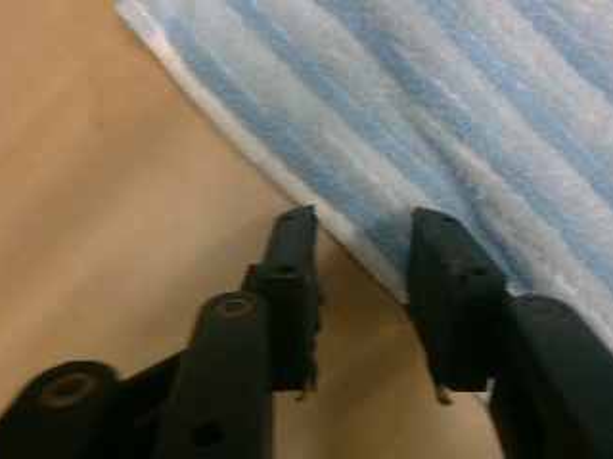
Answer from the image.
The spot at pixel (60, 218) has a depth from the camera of 5 inches.
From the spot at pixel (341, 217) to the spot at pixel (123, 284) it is 3 inches.
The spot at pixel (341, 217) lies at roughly 5 inches from the camera.
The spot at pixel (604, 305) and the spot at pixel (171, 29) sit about 6 inches from each other.
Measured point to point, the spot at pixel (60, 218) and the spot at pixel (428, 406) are 5 inches apart.
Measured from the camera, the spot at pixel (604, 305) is 4 inches away.
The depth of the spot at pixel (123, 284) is 5 inches.
